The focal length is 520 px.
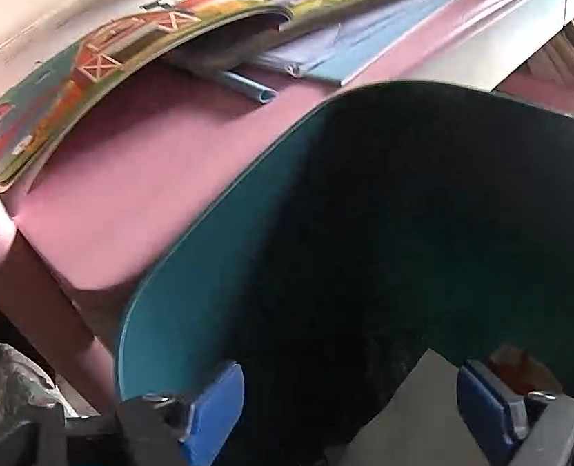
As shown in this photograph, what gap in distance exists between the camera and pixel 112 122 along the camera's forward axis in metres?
0.28

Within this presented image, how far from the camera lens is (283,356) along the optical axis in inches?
11.47

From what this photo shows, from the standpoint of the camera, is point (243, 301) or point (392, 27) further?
point (392, 27)

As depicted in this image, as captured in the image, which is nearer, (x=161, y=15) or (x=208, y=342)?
(x=208, y=342)

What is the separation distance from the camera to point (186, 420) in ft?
0.33

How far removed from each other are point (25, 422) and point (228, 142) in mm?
182

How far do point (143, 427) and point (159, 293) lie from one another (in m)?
0.10

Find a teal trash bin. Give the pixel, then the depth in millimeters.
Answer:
[192, 285], 203 millimeters

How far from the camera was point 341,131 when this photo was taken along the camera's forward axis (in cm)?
26.0

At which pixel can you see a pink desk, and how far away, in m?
(136, 174), 0.243 m

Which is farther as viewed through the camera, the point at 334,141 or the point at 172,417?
the point at 334,141

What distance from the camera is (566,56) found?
1.07 meters

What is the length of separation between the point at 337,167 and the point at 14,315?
19.7 centimetres

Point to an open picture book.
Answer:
[192, 43]

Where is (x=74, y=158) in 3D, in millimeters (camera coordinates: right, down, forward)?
(-116, -40, 262)

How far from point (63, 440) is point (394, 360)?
31.2 centimetres

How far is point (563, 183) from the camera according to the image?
0.802 ft

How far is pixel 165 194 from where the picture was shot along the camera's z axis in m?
0.23

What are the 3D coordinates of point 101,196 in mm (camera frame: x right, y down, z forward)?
(-89, -18, 236)

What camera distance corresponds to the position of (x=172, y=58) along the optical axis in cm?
29.8
